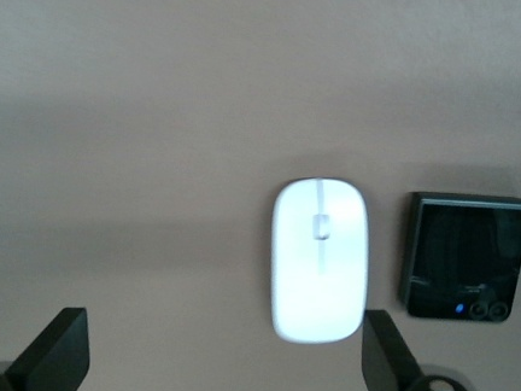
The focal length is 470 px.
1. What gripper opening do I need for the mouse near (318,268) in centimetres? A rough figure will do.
6 centimeters
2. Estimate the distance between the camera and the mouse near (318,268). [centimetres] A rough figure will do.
29 centimeters
